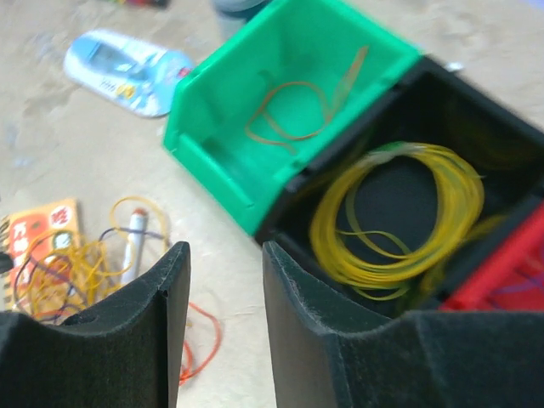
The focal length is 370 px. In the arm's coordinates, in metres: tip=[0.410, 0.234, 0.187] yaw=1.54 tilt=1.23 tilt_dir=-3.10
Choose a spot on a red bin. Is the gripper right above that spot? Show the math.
Red bin: pixel (517, 256)
Going straight down, the gripper lands at: (266, 293)
Gap right in the image ≈ 0.155 m
Gap up in the image ≈ 0.009 m
Image right, in the arm's axes = (cos(yaw), sin(yaw)) = (cos(1.54), sin(1.54)) = (0.031, 1.000)
Image up, in the arm's axes = (-sin(yaw), cos(yaw)) = (-1.000, 0.031)
Move = gap right * image right + gap up * image up = 0.155 * (0.031, 1.000) + 0.009 * (-1.000, 0.031) = (-0.004, 0.155) m
New position = tip + move = (0.410, 0.234) + (-0.004, 0.155) = (0.406, 0.389) m
Distance to move = sqrt((-0.004)^2 + 0.155^2) = 0.155 m
Lined up (within 0.02 m)? 0.155 >= 0.02, so no
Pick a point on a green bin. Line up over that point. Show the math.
Green bin: pixel (211, 171)
Going straight down, the gripper lands at: (266, 293)
Gap right in the image ≈ -0.038 m
Gap up in the image ≈ 0.094 m
Image right, in the arm's axes = (cos(yaw), sin(yaw)) = (cos(1.54), sin(1.54)) = (0.031, 1.000)
Image up, in the arm's axes = (-sin(yaw), cos(yaw)) = (-1.000, 0.031)
Move = gap right * image right + gap up * image up = -0.038 * (0.031, 1.000) + 0.094 * (-1.000, 0.031) = (-0.095, -0.035) m
New position = tip + move = (0.410, 0.234) + (-0.095, -0.035) = (0.315, 0.199) m
Distance to move = sqrt((-0.095)^2 + (-0.035)^2) = 0.101 m
Lined up before the move (within 0.02 m)? 0.101 >= 0.02, so no
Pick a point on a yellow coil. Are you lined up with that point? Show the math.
Yellow coil: pixel (448, 182)
Going straight down, the gripper lands at: (266, 293)
Gap right in the image ≈ 0.152 m
Gap up in the image ≈ 0.083 m
Image right, in the arm's axes = (cos(yaw), sin(yaw)) = (cos(1.54), sin(1.54)) = (0.031, 1.000)
Image up, in the arm's axes = (-sin(yaw), cos(yaw)) = (-1.000, 0.031)
Move = gap right * image right + gap up * image up = 0.152 * (0.031, 1.000) + 0.083 * (-1.000, 0.031) = (-0.078, 0.155) m
New position = tip + move = (0.410, 0.234) + (-0.078, 0.155) = (0.332, 0.389) m
Distance to move = sqrt((-0.078)^2 + 0.155^2) = 0.174 m
Lined up (within 0.02 m)? 0.174 >= 0.02, so no
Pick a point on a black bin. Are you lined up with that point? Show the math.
Black bin: pixel (495, 115)
Going straight down, the gripper lands at: (266, 293)
Gap right in the image ≈ 0.162 m
Gap up in the image ≈ 0.102 m
Image right, in the arm's axes = (cos(yaw), sin(yaw)) = (cos(1.54), sin(1.54)) = (0.031, 1.000)
Image up, in the arm's axes = (-sin(yaw), cos(yaw)) = (-1.000, 0.031)
Move = gap right * image right + gap up * image up = 0.162 * (0.031, 1.000) + 0.102 * (-1.000, 0.031) = (-0.097, 0.165) m
New position = tip + move = (0.410, 0.234) + (-0.097, 0.165) = (0.313, 0.399) m
Distance to move = sqrt((-0.097)^2 + 0.165^2) = 0.191 m
Lined up (within 0.02 m)? 0.191 >= 0.02, so no
